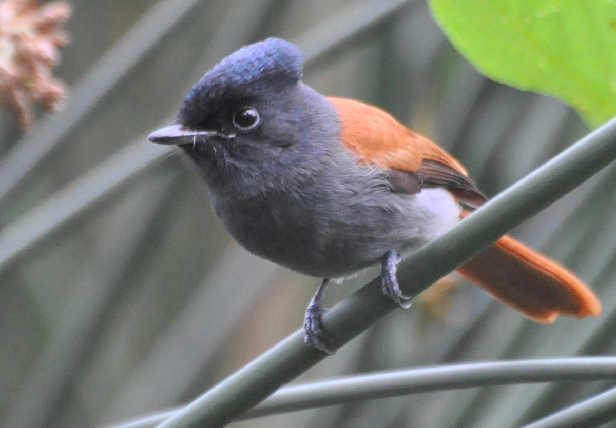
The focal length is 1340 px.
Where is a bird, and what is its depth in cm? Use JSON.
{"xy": [342, 188], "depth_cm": 34.4}
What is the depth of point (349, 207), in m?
0.34
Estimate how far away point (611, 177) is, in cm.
39.3
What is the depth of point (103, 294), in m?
0.42
